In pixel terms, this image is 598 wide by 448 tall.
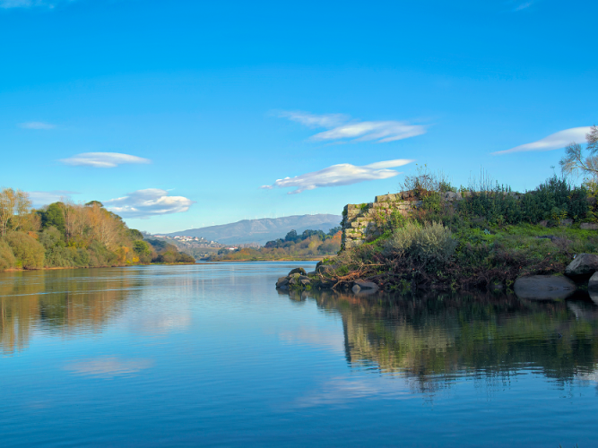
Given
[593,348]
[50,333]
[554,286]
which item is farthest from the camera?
[554,286]

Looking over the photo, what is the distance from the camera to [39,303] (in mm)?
14975

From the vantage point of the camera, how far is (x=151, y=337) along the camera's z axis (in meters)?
8.25

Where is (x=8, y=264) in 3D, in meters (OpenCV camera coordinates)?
(-34.58, 4.87, 54.19)

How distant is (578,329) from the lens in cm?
717

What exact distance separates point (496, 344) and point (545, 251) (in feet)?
34.6

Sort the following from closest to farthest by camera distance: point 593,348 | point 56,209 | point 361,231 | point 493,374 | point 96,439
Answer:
point 96,439 → point 493,374 → point 593,348 → point 361,231 → point 56,209

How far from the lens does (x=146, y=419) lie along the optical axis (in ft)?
13.0

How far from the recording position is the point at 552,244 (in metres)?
15.2

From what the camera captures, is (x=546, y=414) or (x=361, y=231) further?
(x=361, y=231)

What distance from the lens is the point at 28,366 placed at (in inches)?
244

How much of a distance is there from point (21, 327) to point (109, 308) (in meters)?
3.63

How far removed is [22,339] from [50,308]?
5.59 meters

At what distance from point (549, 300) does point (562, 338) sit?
589 cm

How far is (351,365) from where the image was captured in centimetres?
560

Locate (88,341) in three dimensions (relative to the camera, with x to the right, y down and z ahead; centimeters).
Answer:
(-369, 207, 791)

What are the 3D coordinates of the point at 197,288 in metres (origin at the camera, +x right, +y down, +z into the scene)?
(-4.88, 3.15, 21.55)

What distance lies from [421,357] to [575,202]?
1786 cm

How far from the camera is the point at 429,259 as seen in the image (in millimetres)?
16518

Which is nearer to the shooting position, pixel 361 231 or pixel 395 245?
pixel 395 245

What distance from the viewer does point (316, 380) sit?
4996mm

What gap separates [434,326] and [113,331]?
20.7 ft

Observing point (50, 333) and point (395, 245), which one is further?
point (395, 245)
